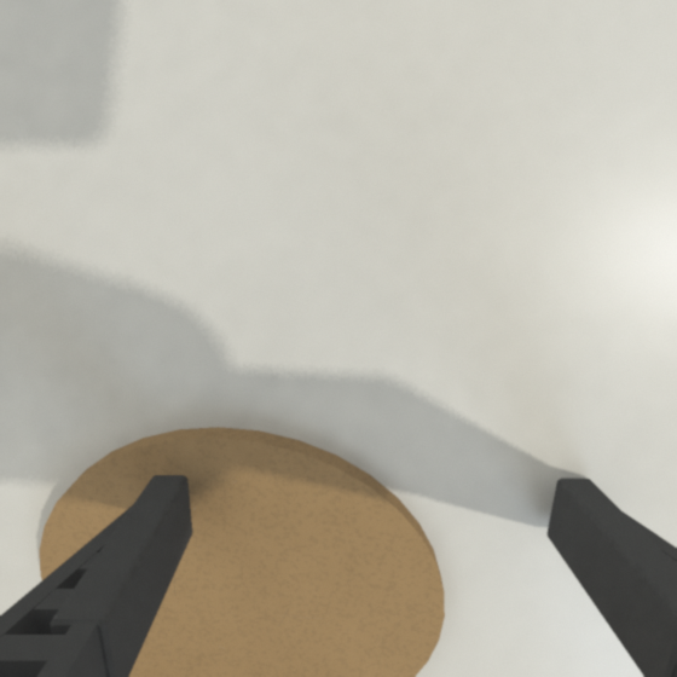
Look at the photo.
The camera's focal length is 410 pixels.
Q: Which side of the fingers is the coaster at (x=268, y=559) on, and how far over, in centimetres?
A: Left 2.4 cm
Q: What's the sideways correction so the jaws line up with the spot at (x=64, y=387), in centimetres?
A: Left 6.6 cm
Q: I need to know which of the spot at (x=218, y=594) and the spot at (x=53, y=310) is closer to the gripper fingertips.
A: The spot at (x=218, y=594)
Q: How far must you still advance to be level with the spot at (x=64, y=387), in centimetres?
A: 0.7 cm
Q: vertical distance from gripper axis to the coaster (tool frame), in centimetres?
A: Down 1.8 cm
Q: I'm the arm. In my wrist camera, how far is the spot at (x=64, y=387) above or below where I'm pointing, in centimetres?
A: Up 2.5 cm
